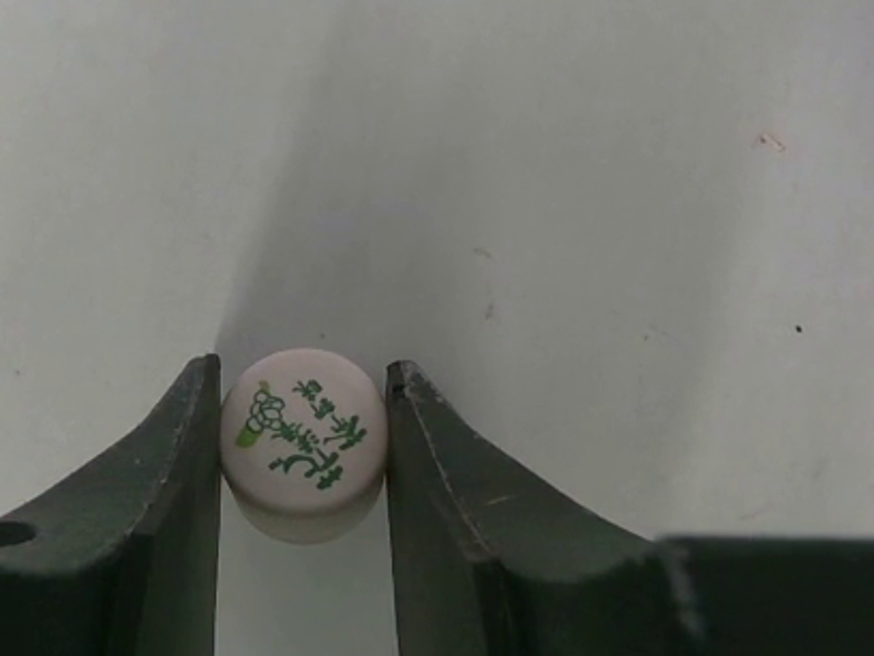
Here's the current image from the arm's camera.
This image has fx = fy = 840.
**Question:** fingers to the white cap how far
**Answer:** 0.018m

